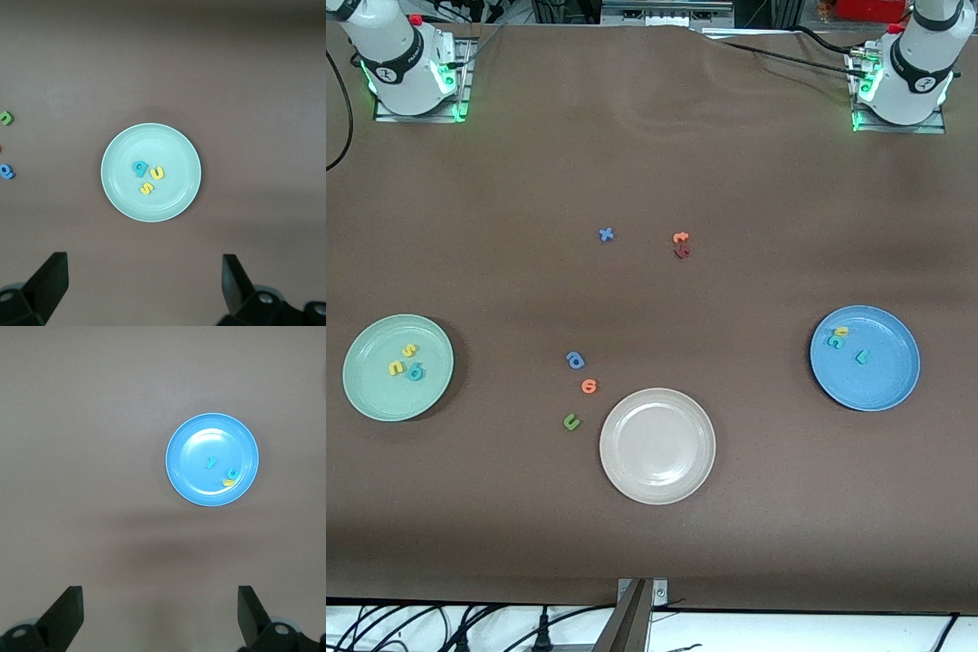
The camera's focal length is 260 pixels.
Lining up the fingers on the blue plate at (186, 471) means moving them 28mm right and 70mm up.
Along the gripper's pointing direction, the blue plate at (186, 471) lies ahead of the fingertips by 421mm.
